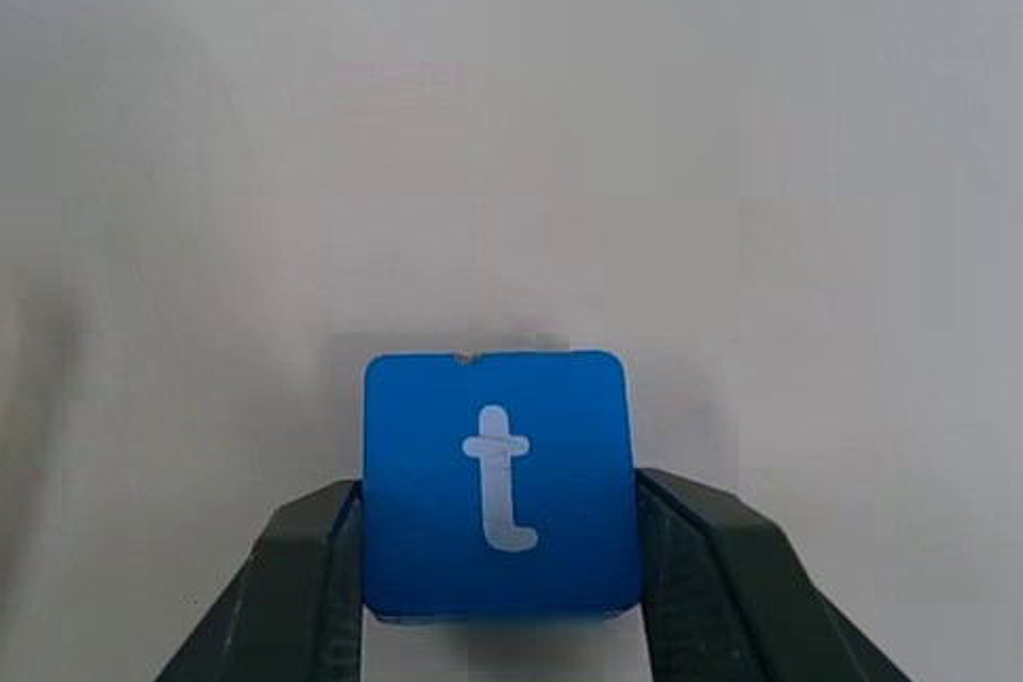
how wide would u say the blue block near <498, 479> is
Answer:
My estimate is 31 mm.
